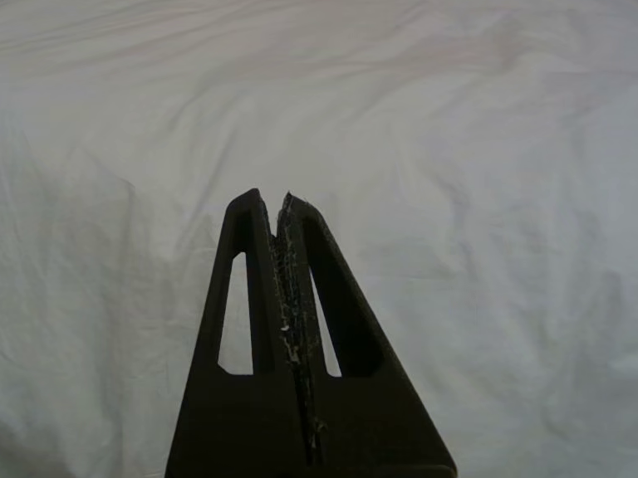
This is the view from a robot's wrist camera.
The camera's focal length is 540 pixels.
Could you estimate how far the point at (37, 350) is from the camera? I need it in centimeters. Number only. 37
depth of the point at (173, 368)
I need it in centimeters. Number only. 39
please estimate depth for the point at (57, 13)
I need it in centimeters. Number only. 60
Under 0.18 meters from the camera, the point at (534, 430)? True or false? False
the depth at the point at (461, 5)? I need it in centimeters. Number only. 77
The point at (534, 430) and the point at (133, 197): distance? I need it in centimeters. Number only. 34
